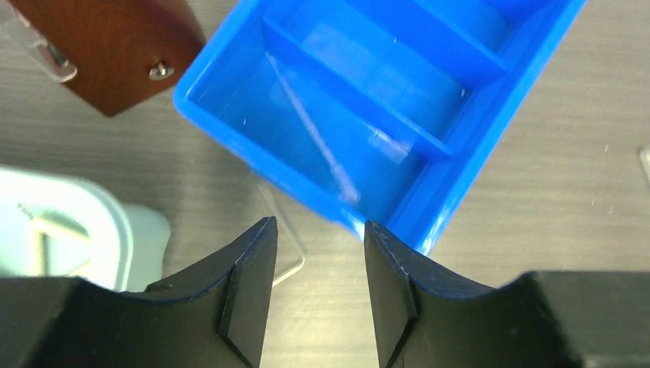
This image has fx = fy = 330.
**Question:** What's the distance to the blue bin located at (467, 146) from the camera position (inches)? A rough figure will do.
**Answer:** 10 in.

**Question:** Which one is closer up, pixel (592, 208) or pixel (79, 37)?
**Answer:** Pixel (79, 37).

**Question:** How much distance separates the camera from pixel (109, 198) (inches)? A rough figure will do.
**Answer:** 6 in.

